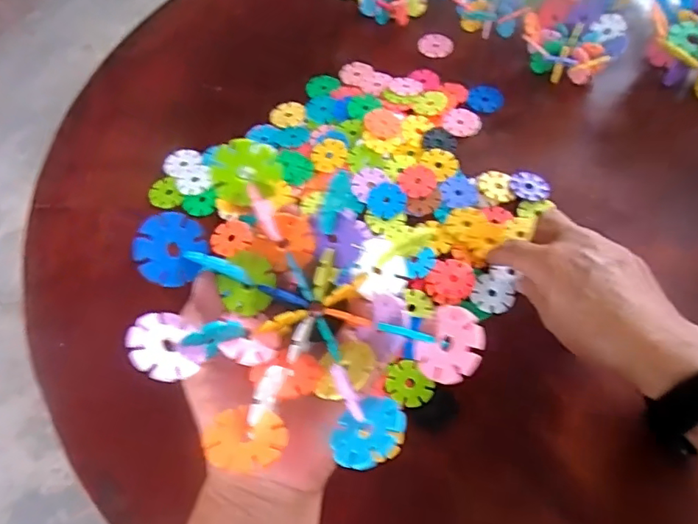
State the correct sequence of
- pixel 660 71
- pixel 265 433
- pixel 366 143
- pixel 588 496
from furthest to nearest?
pixel 660 71 > pixel 366 143 > pixel 588 496 > pixel 265 433

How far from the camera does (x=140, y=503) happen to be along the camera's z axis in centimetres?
33.9

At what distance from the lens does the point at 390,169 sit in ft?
1.48

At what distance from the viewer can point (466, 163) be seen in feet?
1.49

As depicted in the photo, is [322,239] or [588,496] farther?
[588,496]

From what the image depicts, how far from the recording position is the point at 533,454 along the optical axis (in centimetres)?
34.4

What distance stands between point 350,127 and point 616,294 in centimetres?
26.7

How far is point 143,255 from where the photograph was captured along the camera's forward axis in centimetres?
22.8

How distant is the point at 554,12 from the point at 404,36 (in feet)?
0.47

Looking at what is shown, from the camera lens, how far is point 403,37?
1.787 ft

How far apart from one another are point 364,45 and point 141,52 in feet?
0.74

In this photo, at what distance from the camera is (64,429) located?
1.180 ft

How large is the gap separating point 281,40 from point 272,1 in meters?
0.07

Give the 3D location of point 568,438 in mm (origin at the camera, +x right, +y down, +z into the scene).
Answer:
(143, 115, 347)

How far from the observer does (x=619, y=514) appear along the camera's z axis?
32.3 centimetres

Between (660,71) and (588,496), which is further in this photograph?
(660,71)

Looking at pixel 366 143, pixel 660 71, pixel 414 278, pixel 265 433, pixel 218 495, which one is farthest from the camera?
pixel 660 71

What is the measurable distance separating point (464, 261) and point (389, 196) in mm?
83

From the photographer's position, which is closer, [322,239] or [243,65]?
[322,239]

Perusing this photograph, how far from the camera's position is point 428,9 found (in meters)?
0.55

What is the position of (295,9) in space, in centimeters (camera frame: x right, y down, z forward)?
(-5.7, -27.0, 57.1)

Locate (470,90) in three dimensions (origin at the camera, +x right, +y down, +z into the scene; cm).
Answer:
(11.4, -16.1, 49.8)

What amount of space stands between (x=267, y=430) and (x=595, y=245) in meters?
0.23
